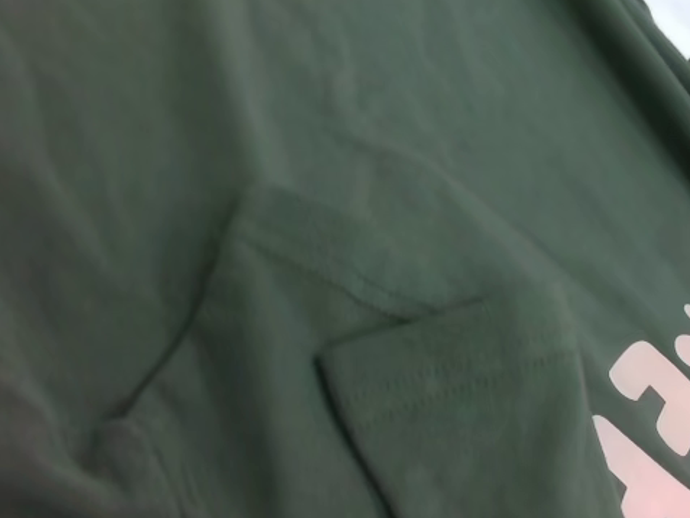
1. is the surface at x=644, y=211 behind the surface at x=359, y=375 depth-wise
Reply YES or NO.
YES
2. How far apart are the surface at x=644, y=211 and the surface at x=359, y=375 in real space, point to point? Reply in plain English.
I'd say 16.3 cm.
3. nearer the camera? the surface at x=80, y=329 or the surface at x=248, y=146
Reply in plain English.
The surface at x=80, y=329.
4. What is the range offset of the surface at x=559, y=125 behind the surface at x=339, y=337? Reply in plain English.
It's 11.6 cm farther away.
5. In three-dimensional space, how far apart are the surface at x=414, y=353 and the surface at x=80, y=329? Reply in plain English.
Just about 8.1 cm.
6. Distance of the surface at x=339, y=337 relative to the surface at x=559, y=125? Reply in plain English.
Approximately 16.0 cm.
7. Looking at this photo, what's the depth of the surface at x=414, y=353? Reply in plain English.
Roughly 22.5 cm.
